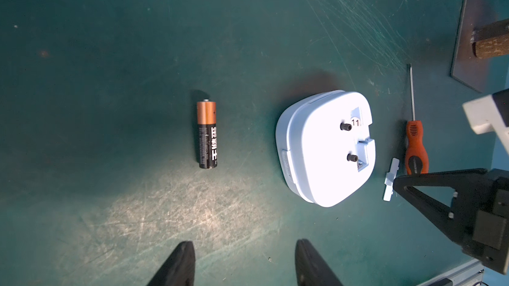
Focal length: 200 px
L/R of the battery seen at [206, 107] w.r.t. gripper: Left.
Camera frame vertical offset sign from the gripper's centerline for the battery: Up.
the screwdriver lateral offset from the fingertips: Right 23.5 centimeters.
